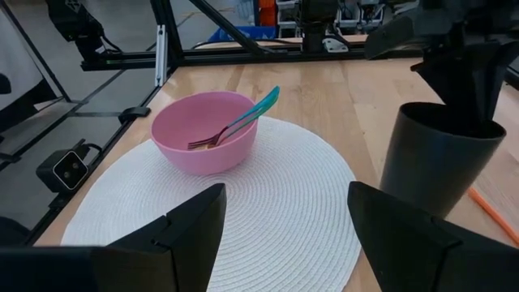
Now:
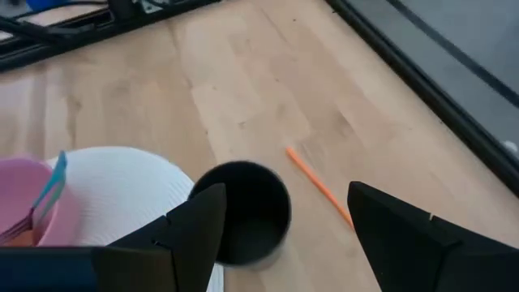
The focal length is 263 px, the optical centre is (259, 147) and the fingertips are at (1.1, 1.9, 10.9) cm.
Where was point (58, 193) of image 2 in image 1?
[250, 121]
